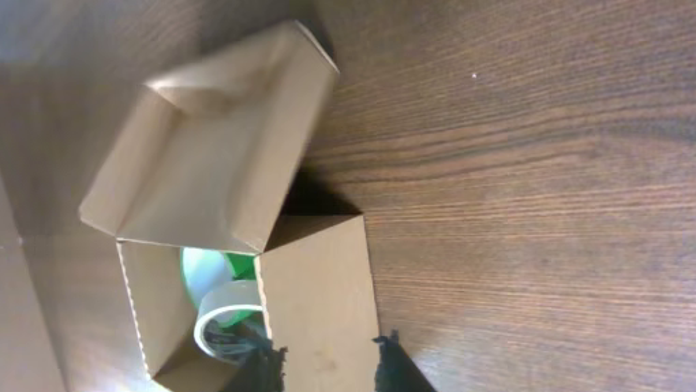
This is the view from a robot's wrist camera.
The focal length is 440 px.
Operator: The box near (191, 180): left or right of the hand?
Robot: left
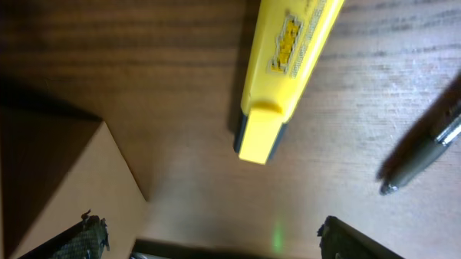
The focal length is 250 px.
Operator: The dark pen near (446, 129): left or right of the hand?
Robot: right
